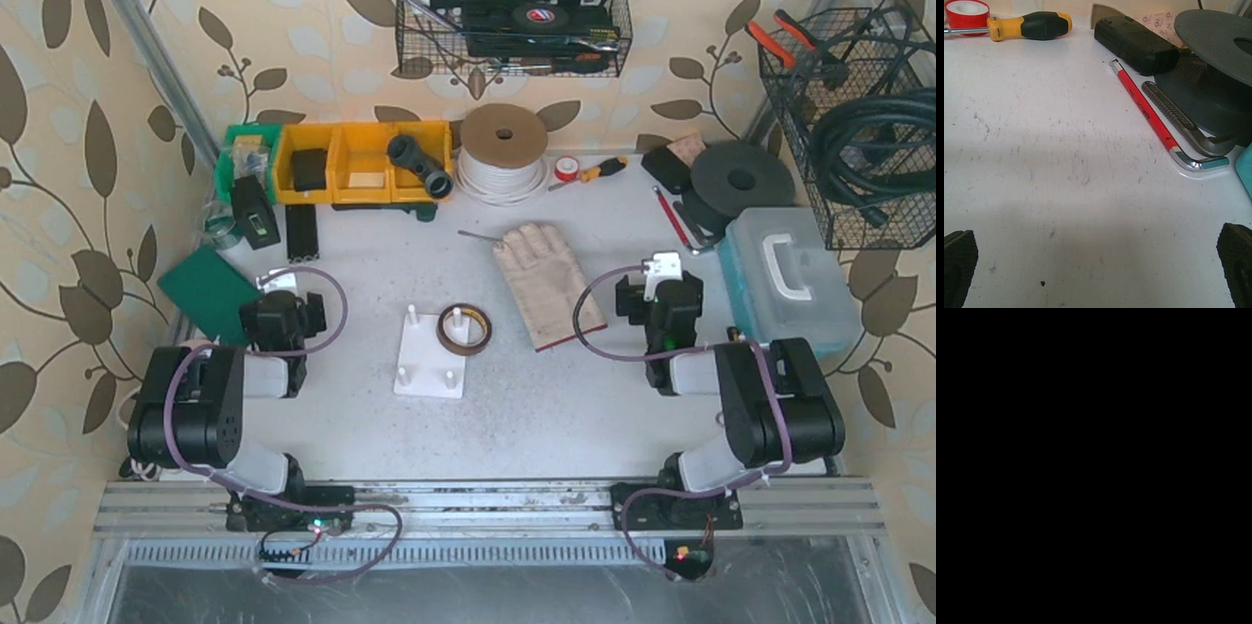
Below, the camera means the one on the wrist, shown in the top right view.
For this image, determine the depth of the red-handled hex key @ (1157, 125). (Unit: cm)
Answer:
Somewhere near 25.5 cm.
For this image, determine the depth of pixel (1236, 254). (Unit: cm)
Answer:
Somewhere near 8.5 cm.
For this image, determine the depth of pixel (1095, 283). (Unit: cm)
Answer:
Somewhere near 15.2 cm.
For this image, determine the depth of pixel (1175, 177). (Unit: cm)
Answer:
Somewhere near 22.5 cm.
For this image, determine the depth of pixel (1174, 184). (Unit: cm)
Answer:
Somewhere near 21.8 cm.
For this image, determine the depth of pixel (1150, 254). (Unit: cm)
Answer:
Somewhere near 17.2 cm.
